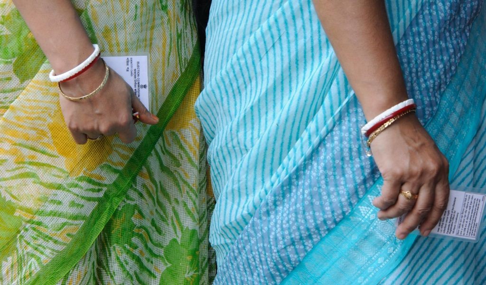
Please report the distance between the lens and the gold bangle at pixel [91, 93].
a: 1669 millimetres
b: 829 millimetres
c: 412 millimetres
b
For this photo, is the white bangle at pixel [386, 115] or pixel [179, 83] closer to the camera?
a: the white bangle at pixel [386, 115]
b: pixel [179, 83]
a
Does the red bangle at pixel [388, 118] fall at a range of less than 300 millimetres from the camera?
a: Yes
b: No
b
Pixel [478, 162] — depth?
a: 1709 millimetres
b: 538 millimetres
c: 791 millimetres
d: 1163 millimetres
c
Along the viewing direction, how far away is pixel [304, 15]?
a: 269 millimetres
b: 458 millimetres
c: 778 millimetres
c
